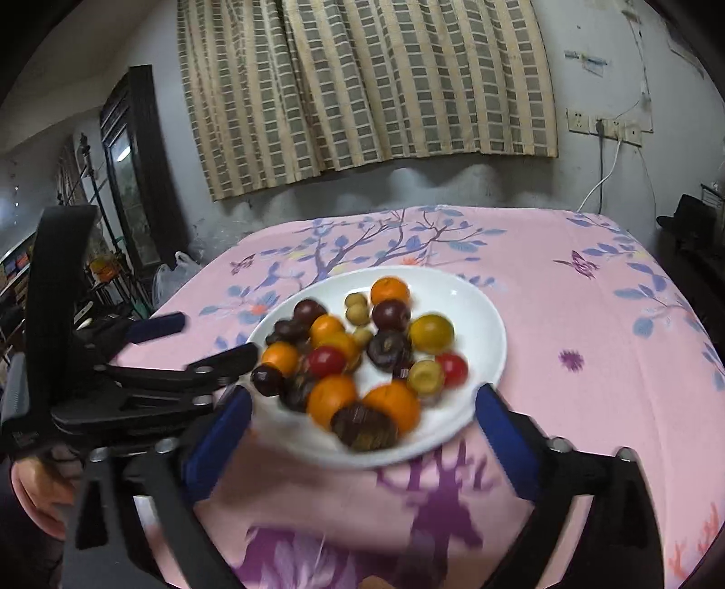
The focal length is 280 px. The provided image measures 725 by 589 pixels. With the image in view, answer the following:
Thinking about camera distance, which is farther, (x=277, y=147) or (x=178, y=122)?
(x=178, y=122)

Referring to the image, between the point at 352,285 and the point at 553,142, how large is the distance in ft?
2.467

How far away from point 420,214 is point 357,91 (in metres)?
0.530

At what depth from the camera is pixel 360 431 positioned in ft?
0.503

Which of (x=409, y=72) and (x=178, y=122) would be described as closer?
(x=409, y=72)

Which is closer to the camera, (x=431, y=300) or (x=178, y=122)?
(x=431, y=300)

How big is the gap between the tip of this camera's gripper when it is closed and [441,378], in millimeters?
75

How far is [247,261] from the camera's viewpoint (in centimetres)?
54.0

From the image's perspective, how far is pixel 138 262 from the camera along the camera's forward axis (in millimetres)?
1401

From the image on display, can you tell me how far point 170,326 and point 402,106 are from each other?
888 millimetres

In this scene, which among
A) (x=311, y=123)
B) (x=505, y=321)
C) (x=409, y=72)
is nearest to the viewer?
(x=505, y=321)

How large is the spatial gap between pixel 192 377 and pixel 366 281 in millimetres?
266

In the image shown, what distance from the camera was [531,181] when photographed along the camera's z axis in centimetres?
76.6

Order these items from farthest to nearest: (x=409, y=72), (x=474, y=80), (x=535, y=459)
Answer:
(x=409, y=72)
(x=474, y=80)
(x=535, y=459)

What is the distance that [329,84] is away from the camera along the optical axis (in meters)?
0.650

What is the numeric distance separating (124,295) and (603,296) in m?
2.583

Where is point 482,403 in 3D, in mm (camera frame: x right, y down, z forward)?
(50, 40, 105)

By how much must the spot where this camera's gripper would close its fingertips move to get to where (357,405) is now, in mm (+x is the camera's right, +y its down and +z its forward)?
(-5, 21, 32)

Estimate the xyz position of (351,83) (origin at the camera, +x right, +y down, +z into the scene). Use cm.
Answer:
(-3.8, -69.9, 66.0)

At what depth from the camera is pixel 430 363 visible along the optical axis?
0.601 ft

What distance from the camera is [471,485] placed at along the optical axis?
150 mm

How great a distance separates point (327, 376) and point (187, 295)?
433 millimetres

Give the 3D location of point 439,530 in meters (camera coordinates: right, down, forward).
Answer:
(0.048, 0.139, 0.130)

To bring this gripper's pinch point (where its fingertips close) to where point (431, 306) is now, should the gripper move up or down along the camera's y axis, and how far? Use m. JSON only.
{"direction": "up", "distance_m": 0.039}

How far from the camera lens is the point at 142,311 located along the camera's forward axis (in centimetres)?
170.2

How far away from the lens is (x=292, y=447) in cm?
17.4

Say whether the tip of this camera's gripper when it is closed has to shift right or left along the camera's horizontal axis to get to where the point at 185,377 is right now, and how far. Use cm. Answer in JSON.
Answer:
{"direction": "left", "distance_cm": 8.3}
